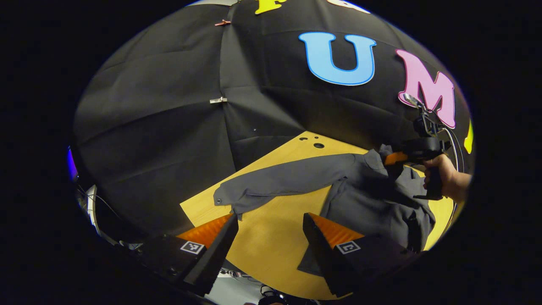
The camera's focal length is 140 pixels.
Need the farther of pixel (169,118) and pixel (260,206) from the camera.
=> Pixel (169,118)
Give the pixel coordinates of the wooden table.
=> (271,241)
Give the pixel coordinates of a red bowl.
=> There isn't a red bowl in this view.
